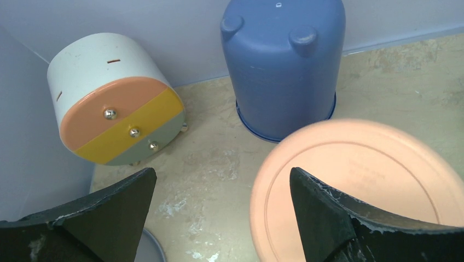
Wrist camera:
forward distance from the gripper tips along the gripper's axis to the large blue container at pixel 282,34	0.244 m
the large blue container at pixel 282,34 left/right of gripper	right
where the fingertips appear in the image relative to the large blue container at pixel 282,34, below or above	below
